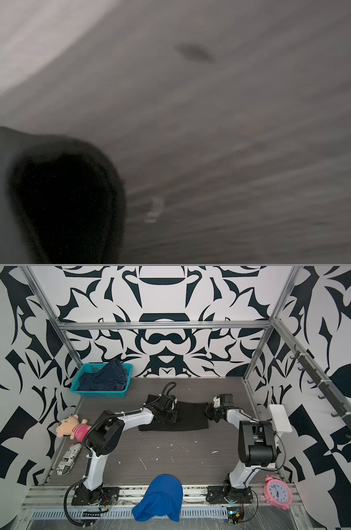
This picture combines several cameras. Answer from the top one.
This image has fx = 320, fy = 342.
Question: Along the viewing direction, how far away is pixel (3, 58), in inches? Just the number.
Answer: 7.1

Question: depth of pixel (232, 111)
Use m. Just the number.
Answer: 0.126

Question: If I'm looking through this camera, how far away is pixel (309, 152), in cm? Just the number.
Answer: 11.6

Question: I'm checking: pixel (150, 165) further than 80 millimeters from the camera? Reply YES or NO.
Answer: YES

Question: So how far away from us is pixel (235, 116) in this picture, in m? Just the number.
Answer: 0.125

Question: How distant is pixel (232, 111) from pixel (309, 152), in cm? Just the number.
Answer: 2.6

